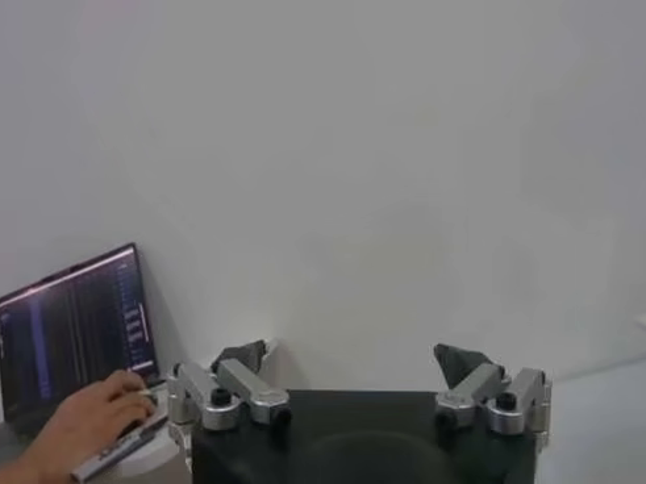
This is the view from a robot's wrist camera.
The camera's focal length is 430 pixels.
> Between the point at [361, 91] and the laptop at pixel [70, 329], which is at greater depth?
the laptop at pixel [70, 329]
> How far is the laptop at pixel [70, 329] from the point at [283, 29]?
0.661 m
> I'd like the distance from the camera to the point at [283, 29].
0.684 m
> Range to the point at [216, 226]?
0.762 m
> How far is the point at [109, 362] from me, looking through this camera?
0.786 m
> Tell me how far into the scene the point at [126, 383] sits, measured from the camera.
0.526 m
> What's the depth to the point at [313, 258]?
0.726 m
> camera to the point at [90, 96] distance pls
0.786 m
